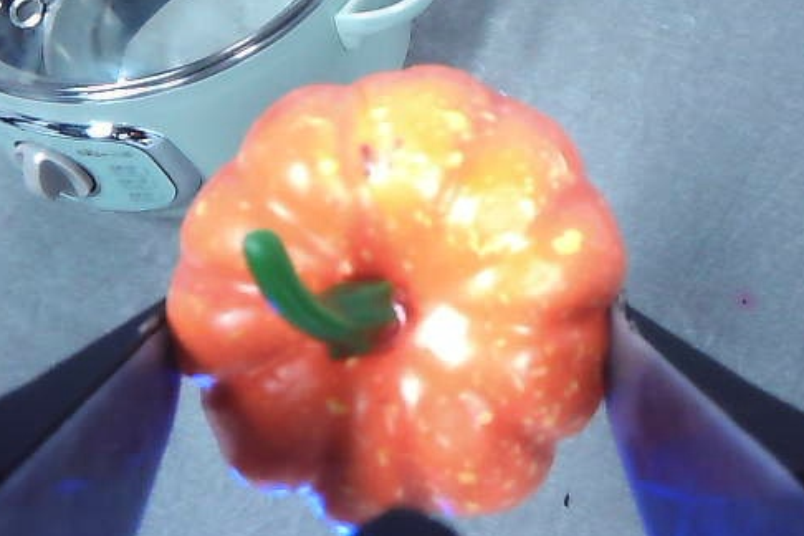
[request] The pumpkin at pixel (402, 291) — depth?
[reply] Approximately 4.3 in.
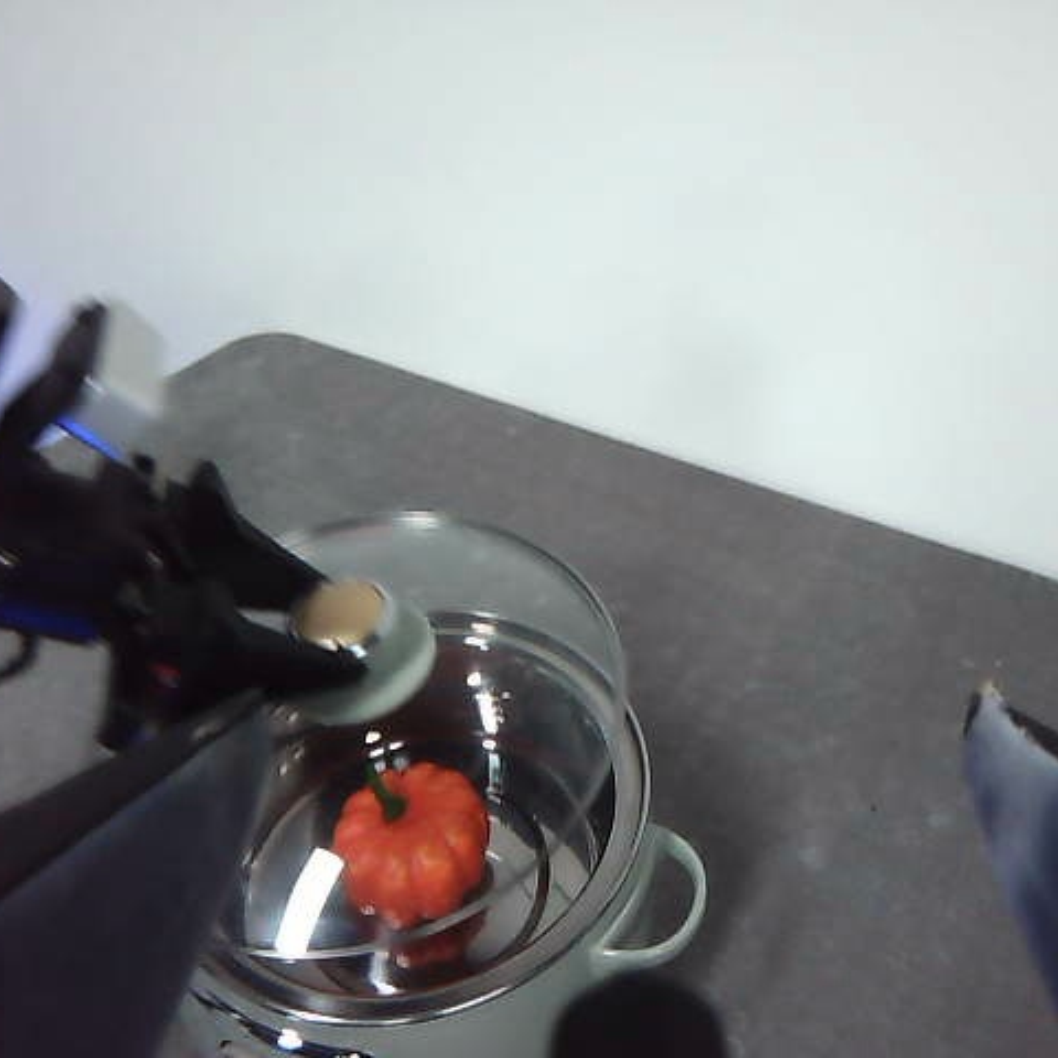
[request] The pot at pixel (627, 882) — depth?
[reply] Approximately 18.0 in.
